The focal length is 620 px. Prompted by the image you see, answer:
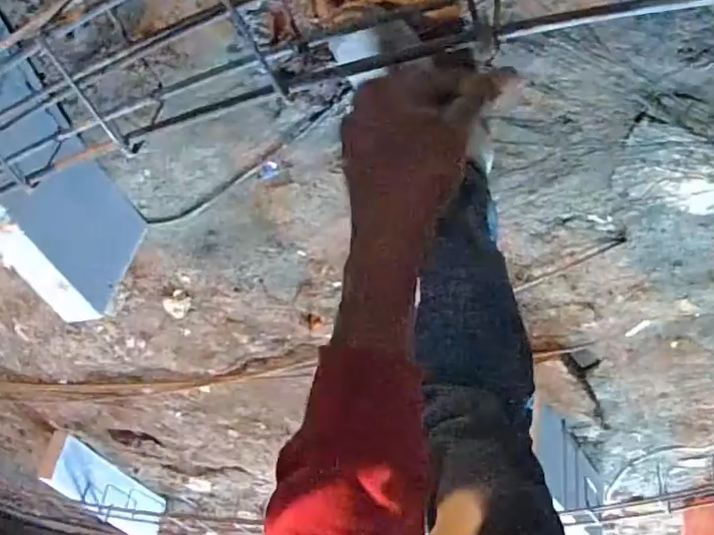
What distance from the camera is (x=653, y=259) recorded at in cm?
93.4

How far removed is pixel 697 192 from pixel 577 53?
0.991 ft

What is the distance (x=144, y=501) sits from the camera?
2.10 meters

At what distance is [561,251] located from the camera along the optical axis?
96.2 cm

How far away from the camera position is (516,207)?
0.89 meters

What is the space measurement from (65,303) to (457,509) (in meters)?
0.72

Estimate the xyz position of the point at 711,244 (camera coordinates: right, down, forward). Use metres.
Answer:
(0.573, -0.034, 0.880)

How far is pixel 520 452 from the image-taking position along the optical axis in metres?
0.50

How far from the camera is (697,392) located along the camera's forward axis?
1.22 metres

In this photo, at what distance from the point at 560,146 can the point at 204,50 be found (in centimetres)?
49.9

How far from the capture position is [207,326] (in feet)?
4.33

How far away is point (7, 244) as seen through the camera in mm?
857

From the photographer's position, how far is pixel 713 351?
3.612ft

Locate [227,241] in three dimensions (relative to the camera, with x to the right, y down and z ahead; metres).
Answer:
(-0.231, -0.043, 1.067)

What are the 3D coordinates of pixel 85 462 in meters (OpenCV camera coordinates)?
(-1.105, 0.761, 2.178)
